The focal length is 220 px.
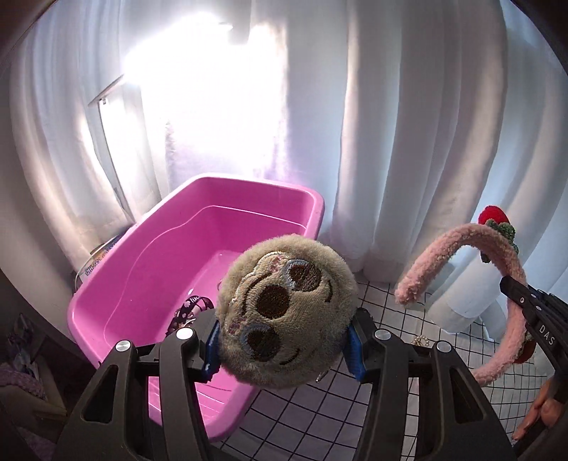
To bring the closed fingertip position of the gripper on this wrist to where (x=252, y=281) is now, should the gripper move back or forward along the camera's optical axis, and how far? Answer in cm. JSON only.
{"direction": "back", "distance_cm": 4.4}

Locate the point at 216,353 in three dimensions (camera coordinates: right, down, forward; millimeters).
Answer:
(-28, 49, 79)

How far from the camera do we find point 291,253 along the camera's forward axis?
9.5 centimetres

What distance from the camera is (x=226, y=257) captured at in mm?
476

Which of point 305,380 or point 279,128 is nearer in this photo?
point 305,380

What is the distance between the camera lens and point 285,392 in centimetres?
27.5

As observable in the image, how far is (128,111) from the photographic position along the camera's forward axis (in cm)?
39.9

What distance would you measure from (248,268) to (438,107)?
0.304 m

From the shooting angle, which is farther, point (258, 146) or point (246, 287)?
point (258, 146)

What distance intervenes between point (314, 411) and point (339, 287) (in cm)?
29.5

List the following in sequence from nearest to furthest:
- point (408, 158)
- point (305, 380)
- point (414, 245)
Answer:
1. point (305, 380)
2. point (408, 158)
3. point (414, 245)

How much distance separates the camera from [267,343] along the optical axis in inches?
3.01

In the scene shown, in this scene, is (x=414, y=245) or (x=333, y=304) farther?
(x=414, y=245)

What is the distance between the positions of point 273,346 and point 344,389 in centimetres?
30.1

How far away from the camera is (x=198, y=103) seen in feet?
1.102

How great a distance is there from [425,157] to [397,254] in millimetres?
190

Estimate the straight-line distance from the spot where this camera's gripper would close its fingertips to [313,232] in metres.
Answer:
0.145

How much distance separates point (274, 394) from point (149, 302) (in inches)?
9.96

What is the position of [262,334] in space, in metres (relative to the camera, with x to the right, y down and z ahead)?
(-0.009, 0.038, 0.077)

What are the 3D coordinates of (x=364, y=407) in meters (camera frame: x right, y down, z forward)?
(0.126, 0.272, 0.246)

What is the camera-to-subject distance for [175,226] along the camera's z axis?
1.153 ft

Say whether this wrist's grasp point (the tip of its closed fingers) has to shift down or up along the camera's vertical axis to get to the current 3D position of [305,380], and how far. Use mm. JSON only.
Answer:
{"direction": "down", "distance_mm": 25}

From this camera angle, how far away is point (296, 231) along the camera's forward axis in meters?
0.388

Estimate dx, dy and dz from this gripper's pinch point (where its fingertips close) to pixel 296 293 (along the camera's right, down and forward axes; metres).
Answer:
(0.005, -0.012, -0.046)

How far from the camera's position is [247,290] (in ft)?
0.280

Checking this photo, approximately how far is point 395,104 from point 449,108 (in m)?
0.083

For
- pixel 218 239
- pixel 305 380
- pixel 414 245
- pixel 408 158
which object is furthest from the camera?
pixel 218 239
